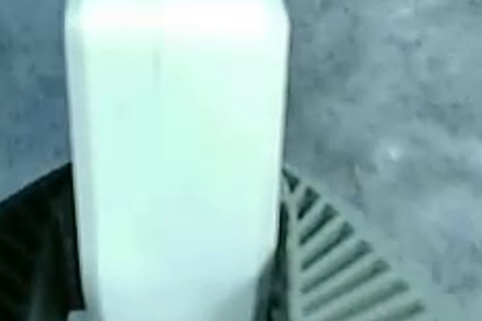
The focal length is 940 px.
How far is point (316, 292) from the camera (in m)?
0.101
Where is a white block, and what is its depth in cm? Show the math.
Position in the image: (176, 19)
Edge pixels: (71, 146), (280, 146)
Span in pixels = 280 - 71 = 209 px
True span ≈ 2.2 cm
Depth = focal length * true span / span in pixels = 940 * 2.2 / 209 = 9.9 cm
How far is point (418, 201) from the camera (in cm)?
13.7
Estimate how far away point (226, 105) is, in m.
0.098
